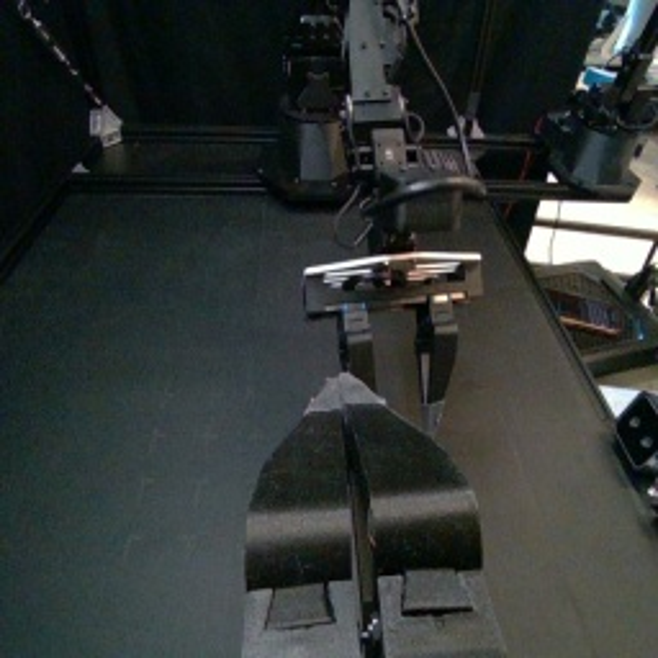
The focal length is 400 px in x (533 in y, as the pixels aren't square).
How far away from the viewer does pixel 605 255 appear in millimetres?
1598

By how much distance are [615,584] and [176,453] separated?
1.348 ft

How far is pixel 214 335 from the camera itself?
50.5cm

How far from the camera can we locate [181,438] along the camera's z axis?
41.3 centimetres

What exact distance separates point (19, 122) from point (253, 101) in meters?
0.422

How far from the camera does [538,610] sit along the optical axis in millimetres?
328

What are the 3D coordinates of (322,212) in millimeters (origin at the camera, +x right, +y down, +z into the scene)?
(-10, -157, 699)

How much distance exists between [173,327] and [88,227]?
0.259m

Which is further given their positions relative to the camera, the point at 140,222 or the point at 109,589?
the point at 140,222

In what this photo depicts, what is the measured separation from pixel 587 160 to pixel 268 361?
0.677 m

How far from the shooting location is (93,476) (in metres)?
0.383

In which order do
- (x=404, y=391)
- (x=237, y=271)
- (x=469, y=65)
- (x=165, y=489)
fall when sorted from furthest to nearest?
(x=469, y=65) > (x=237, y=271) > (x=404, y=391) > (x=165, y=489)

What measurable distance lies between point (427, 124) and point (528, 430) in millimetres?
625

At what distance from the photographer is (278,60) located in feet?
2.710

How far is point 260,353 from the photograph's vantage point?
0.490m

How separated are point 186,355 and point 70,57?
563 mm

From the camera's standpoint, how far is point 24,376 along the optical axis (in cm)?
45.2

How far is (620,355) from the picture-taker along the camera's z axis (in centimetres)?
78.4

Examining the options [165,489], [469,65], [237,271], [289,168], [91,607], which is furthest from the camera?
[469,65]

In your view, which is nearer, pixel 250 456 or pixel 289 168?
pixel 250 456

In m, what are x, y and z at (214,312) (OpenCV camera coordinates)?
(-0.150, -0.020, 0.532)

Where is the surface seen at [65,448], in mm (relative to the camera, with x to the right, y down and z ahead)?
(-264, 87, 400)

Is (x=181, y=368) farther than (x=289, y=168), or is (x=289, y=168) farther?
(x=289, y=168)
